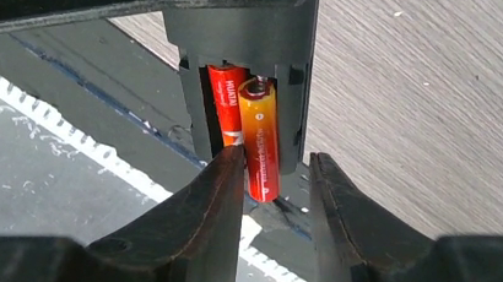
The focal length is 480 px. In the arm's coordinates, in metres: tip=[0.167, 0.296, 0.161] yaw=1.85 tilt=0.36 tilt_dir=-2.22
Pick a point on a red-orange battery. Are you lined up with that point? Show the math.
Red-orange battery: pixel (226, 80)
Going straight down, the gripper lands at: (275, 157)
Error right in the picture ≈ -0.011 m
Error up in the picture ≈ 0.030 m
Picture right, in the arm's axes = (cos(yaw), sin(yaw)) = (cos(1.85), sin(1.85)) = (-0.276, 0.961)
Picture up, in the arm's axes = (-sin(yaw), cos(yaw)) = (-0.961, -0.276)
Move = error right × picture right + error up × picture up = -0.011 × (-0.276, 0.961) + 0.030 × (-0.961, -0.276) = (-0.026, -0.019) m
Goal = tip + move = (0.167, 0.296) + (-0.026, -0.019) = (0.141, 0.277) m
Distance to move = √((-0.026)² + (-0.019)²) = 0.032 m
Lined up (within 0.02 m)? 0.032 ≥ 0.02, so no
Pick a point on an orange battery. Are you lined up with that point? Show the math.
Orange battery: pixel (255, 93)
Going straight down, the gripper lands at: (275, 157)
Error right in the picture ≈ -0.003 m
Error up in the picture ≈ 0.027 m
Picture right, in the arm's axes = (cos(yaw), sin(yaw)) = (cos(1.85), sin(1.85)) = (-0.276, 0.961)
Picture up, in the arm's axes = (-sin(yaw), cos(yaw)) = (-0.961, -0.276)
Move = error right × picture right + error up × picture up = -0.003 × (-0.276, 0.961) + 0.027 × (-0.961, -0.276) = (-0.025, -0.010) m
Goal = tip + move = (0.167, 0.296) + (-0.025, -0.010) = (0.142, 0.286) m
Distance to move = √((-0.025)² + (-0.010)²) = 0.027 m
Lined up (within 0.02 m)? 0.027 ≥ 0.02, so no
